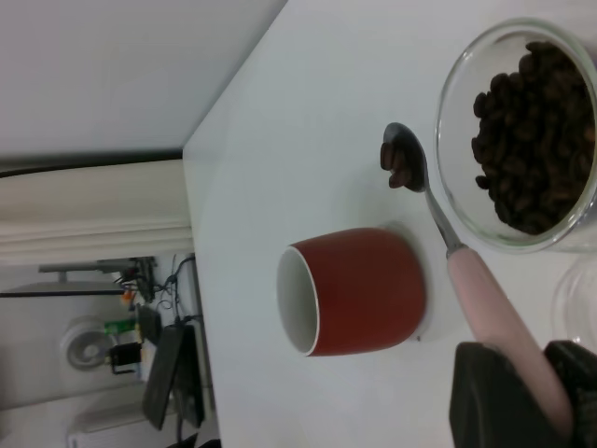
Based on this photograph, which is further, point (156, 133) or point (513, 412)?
point (156, 133)

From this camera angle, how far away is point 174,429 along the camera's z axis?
108.28 inches

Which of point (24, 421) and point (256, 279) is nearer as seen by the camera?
point (256, 279)

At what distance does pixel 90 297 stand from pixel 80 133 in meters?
2.08

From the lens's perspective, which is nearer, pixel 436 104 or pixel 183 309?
pixel 436 104

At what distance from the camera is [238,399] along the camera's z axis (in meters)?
0.88

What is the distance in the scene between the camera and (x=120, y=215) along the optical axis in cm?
99.0

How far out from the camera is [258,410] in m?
0.79

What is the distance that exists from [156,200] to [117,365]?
155.5 cm

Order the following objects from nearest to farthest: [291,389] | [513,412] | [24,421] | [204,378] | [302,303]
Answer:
[513,412], [302,303], [291,389], [204,378], [24,421]

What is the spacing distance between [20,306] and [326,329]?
2685mm

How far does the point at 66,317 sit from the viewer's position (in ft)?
9.09

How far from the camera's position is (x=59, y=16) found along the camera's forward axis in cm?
56.0

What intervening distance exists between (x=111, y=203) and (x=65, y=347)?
6.549 feet

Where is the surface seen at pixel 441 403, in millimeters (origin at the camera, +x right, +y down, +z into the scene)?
(105, 123, 404)

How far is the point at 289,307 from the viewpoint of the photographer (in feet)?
1.42

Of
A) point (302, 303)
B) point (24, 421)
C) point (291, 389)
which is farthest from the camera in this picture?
point (24, 421)

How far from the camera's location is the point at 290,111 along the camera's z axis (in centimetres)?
58.4

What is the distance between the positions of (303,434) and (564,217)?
51.2cm

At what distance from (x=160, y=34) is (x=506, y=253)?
1.480 ft

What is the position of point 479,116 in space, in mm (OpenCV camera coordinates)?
(81, -49, 250)

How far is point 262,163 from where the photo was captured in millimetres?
674

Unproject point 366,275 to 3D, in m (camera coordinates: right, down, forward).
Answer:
(0.049, 0.031, 0.382)
